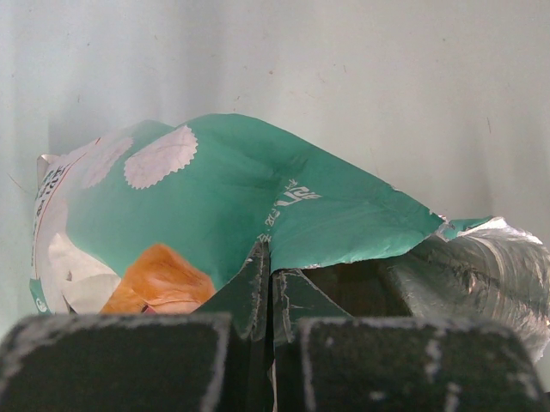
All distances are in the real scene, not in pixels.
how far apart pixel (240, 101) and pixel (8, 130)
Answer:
25.6cm
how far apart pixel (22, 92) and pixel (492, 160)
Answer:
61.9cm
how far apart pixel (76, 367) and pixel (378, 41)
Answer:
57.7cm
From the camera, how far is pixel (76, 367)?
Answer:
3.2cm
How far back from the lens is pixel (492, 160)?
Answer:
54.5cm
